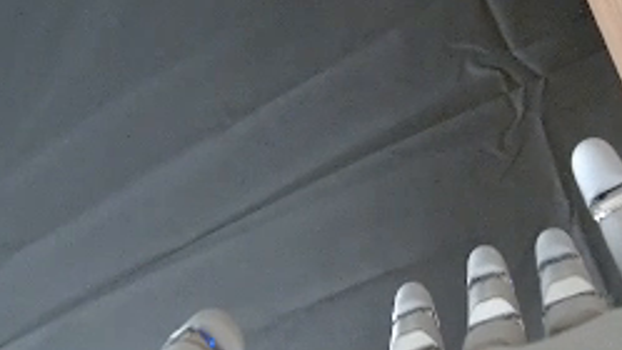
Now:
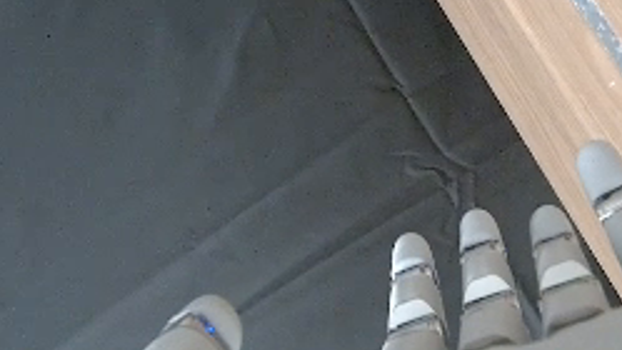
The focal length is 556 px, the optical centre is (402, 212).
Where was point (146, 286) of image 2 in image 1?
[178, 158]
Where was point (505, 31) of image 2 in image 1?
out of view
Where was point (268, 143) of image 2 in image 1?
[318, 19]
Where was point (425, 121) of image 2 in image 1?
[497, 14]
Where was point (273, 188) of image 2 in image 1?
[318, 70]
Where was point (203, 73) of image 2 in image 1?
out of view
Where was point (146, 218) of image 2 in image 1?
[183, 86]
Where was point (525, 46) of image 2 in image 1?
out of view
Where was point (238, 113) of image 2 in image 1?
out of view
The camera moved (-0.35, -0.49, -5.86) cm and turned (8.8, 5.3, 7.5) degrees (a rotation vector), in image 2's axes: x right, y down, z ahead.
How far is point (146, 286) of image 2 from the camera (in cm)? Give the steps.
In image 1: (178, 158)
Lens distortion: small, but non-square pixels can throw off triangulation
Depth: about 62.6 cm
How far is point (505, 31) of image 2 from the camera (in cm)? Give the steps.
In image 1: out of view, so can't triangulate
Depth: about 47.3 cm
